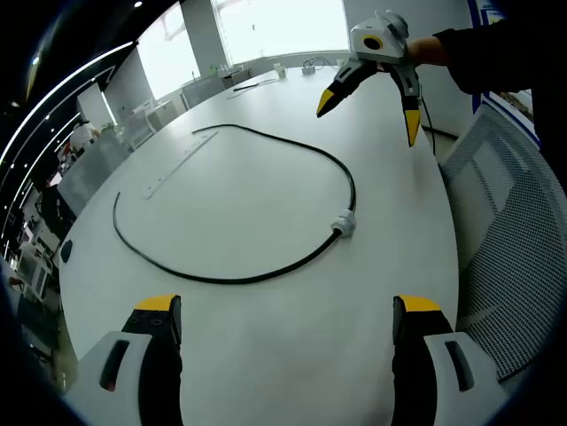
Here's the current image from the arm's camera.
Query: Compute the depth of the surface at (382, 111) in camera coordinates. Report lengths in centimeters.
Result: 44.4cm.
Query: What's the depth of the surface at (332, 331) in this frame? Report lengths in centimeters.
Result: 14.7cm.
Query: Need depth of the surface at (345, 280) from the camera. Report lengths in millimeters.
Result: 178mm.
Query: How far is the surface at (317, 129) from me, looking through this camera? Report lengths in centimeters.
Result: 39.9cm.
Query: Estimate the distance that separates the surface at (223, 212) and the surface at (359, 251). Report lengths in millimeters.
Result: 196mm.
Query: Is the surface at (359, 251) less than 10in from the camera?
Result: Yes.
